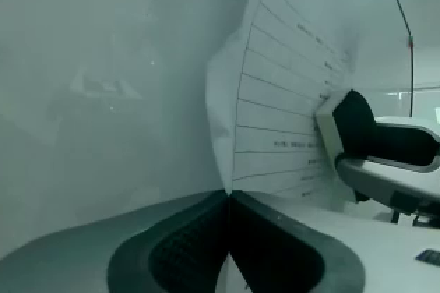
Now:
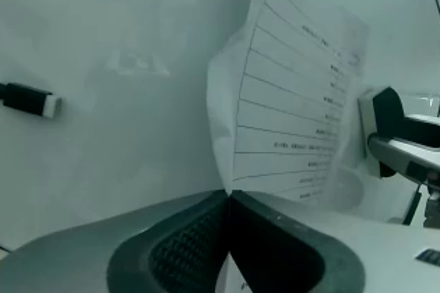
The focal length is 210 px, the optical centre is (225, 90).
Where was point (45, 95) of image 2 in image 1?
out of view
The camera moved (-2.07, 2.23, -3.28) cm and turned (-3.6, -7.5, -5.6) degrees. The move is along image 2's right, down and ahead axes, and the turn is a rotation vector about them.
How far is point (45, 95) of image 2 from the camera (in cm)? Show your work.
Match in image 1: out of view, so can't triangulate
Depth ~ 9.7 cm
